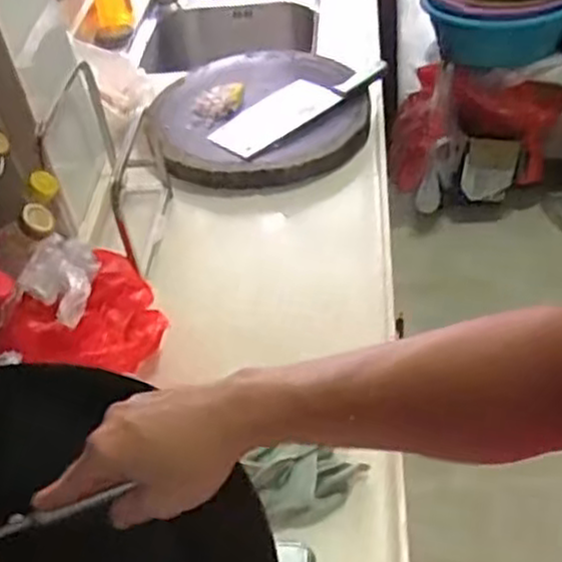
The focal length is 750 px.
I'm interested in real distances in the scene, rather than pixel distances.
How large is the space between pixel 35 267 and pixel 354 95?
23.41 inches

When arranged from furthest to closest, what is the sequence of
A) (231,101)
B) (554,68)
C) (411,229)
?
(411,229), (554,68), (231,101)

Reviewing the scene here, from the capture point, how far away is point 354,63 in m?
2.358

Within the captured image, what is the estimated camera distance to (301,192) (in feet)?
3.758

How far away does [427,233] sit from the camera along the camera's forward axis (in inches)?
86.01

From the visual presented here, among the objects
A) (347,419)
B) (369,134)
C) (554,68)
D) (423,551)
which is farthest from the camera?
(554,68)

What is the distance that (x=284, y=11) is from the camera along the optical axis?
69.89 inches

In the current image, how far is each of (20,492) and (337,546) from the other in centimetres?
29.6

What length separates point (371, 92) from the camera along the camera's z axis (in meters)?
1.286

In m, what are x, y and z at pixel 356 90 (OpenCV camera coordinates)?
(0.125, -0.317, 1.240)

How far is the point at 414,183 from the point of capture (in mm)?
2062

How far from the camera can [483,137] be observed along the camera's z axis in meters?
2.024

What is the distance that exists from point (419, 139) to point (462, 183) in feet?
0.735

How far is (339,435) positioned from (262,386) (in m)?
0.054

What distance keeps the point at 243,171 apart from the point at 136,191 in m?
0.171

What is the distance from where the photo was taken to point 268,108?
3.952ft

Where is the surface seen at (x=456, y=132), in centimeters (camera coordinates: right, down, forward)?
(46.6, -39.5, 198.0)

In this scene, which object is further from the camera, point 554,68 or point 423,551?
point 554,68

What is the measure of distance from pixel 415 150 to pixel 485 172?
9.00 inches

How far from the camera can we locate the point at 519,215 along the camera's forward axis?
2.199m

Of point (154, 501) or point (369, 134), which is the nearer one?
point (154, 501)

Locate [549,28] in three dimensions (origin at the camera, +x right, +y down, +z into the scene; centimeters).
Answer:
(66.6, -62.6, 183.7)

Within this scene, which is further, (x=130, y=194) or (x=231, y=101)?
(x=231, y=101)
